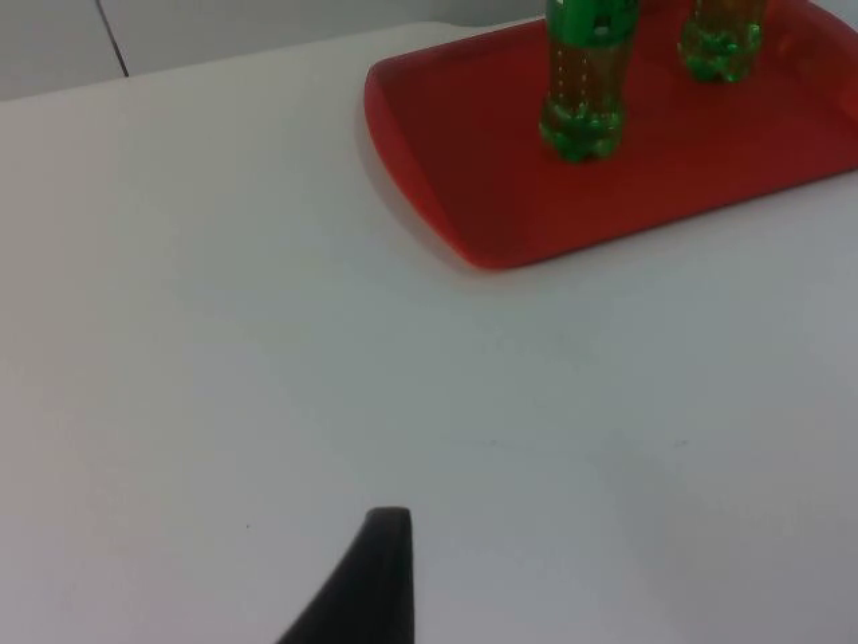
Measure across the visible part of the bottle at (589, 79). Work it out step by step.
Actual span ≈ 5.0 cm
Edge pixels: (550, 77), (623, 81)
Apparent span = sqrt((623 - 550)^2 + (81 - 77)^2) = 73 px
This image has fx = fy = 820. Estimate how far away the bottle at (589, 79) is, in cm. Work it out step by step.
Distance = focal length * actual span / apparent span = 820 * 5.0 / 73 = 56.2 cm
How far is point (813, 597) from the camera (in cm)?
39.8
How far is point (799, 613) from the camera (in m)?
0.394
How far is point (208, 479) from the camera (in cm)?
45.4
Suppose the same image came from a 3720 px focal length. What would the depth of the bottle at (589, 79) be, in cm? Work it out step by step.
Distance = focal length * actual span / apparent span = 3720 * 5.0 / 73 = 254.8 cm
